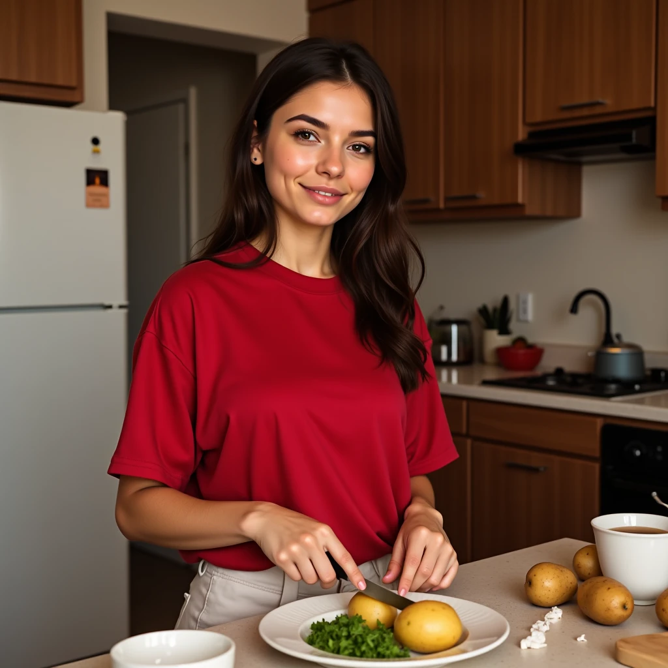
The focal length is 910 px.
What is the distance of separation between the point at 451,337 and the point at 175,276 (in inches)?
93.6

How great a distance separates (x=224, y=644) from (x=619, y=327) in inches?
107

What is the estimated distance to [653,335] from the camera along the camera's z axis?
3.19 m

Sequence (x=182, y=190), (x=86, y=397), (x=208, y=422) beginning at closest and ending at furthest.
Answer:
(x=208, y=422) < (x=86, y=397) < (x=182, y=190)

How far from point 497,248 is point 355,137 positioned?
2396 mm

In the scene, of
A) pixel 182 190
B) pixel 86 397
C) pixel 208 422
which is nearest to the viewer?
pixel 208 422

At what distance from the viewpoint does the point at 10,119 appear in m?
2.74

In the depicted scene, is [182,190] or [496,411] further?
[182,190]

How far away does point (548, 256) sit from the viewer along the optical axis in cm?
352

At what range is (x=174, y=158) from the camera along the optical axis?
469 cm

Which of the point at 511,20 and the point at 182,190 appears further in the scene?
the point at 182,190

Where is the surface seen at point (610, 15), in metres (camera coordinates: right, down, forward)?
(0.87, -1.00, 2.85)

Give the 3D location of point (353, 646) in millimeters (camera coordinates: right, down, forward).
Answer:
(20, 320, 926)

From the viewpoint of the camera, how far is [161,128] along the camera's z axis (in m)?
4.79

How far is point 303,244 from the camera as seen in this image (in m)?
1.49

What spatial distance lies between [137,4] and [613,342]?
217cm

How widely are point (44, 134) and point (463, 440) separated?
1.69 metres

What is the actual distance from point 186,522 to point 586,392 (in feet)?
5.92

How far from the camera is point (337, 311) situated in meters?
1.46

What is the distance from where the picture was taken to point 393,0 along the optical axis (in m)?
3.62

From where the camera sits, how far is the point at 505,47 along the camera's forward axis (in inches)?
126

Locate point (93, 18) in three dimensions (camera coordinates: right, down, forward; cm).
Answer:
(-88, -116, 333)

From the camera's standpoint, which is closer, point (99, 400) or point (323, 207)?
point (323, 207)
